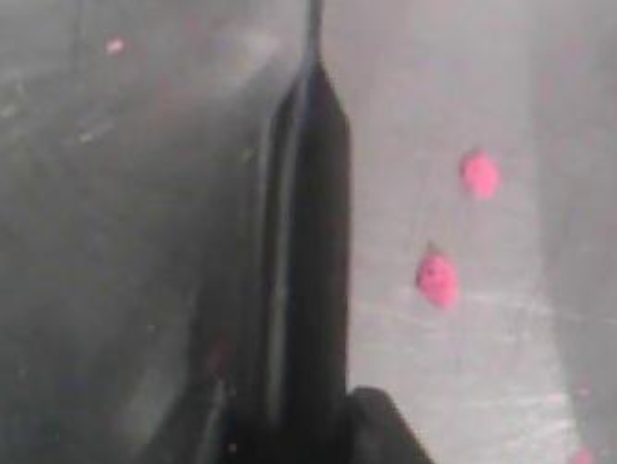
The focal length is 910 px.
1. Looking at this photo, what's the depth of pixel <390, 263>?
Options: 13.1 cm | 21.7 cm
13.1 cm
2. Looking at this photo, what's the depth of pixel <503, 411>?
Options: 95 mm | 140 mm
140 mm
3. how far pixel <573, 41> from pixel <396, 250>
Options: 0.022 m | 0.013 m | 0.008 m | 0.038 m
0.038 m
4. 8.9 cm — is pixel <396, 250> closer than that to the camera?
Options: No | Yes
No
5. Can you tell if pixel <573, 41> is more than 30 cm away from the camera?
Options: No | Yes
No
